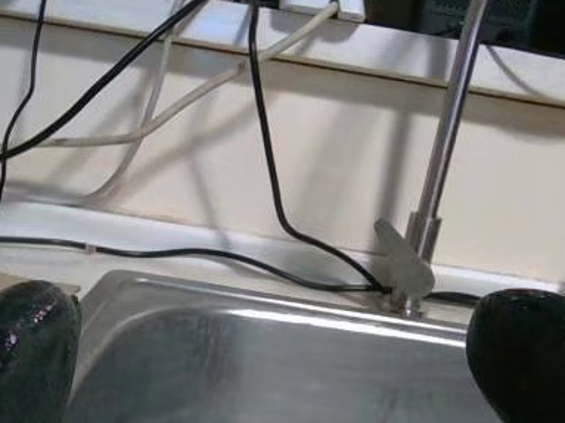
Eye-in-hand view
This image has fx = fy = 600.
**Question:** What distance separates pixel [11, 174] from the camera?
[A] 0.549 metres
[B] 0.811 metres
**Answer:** [A]

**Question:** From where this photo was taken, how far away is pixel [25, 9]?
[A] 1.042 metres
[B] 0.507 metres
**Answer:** [B]

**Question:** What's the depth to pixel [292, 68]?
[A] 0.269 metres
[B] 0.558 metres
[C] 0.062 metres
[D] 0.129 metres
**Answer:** [B]

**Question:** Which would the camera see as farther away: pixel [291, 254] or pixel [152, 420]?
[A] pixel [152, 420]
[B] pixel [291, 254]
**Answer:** [B]

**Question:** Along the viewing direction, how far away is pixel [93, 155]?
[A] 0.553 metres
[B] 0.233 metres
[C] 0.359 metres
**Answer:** [A]

